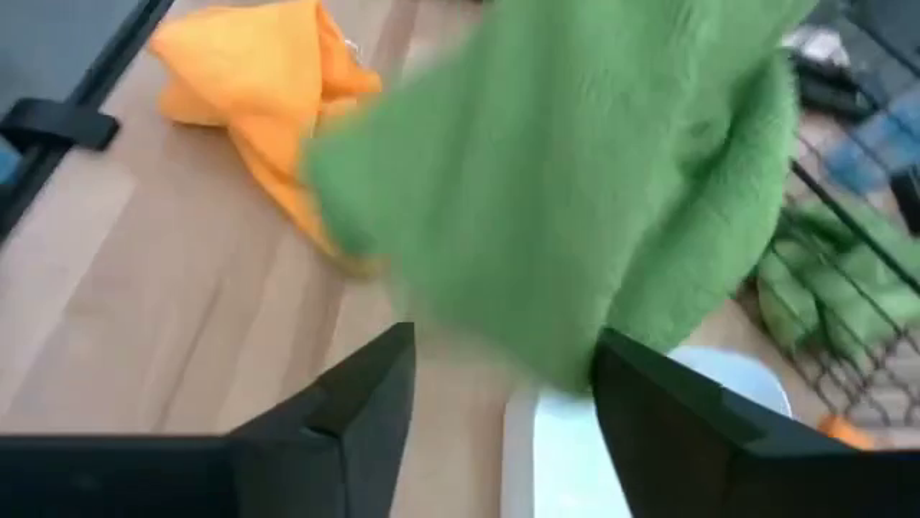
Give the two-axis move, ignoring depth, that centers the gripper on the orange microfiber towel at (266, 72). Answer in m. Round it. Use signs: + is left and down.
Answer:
+0.13, -0.06
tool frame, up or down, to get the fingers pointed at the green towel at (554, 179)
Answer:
up
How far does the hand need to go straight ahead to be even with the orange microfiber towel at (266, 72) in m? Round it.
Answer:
0.22
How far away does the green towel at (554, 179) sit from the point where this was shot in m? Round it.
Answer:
0.10
